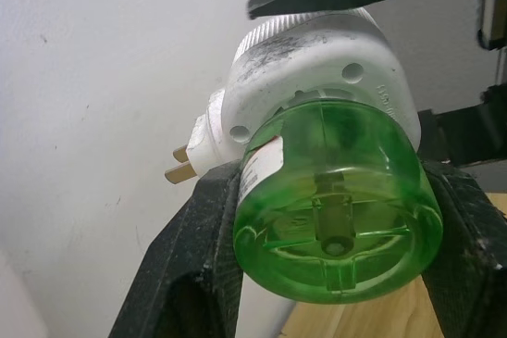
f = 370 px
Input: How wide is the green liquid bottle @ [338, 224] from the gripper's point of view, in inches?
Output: That'd be about 1.4 inches.
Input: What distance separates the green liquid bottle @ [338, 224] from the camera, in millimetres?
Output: Roughly 67 millimetres.
